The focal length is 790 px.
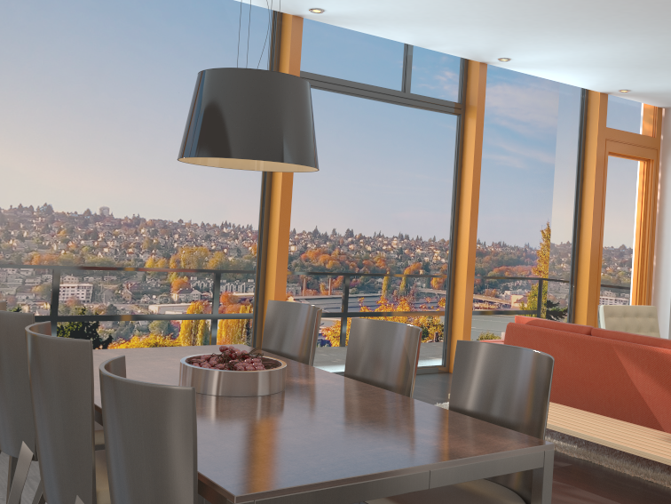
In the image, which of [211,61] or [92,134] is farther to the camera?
[211,61]

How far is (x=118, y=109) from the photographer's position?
5.96 meters

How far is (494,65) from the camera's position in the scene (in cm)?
792

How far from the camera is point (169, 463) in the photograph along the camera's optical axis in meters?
1.92

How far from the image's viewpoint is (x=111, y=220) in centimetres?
598

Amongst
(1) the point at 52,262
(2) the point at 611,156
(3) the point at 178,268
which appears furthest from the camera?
(2) the point at 611,156

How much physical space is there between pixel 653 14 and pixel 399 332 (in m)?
3.80

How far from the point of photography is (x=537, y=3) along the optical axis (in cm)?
576

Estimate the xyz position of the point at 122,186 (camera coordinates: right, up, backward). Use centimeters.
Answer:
(-162, 50, -601)

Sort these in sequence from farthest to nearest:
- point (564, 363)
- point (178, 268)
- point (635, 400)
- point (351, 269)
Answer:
point (351, 269)
point (178, 268)
point (564, 363)
point (635, 400)

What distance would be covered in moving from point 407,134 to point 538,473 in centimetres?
535

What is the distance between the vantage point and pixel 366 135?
24.0ft

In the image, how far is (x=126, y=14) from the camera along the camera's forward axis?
19.5 ft

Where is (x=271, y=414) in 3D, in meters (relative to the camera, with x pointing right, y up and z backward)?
(-0.22, -0.56, -2.76)

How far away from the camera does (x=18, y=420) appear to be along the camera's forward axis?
3.15 meters

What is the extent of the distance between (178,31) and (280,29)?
3.01 feet

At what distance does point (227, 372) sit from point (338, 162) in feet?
14.3

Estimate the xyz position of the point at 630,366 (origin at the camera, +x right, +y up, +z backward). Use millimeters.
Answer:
(1766, -684, -4694)

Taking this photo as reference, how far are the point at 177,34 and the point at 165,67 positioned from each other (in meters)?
0.29

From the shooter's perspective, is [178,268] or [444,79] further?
[444,79]

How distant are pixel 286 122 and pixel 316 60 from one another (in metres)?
4.17

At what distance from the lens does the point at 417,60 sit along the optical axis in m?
7.61

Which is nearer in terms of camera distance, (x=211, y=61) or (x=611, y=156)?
(x=211, y=61)
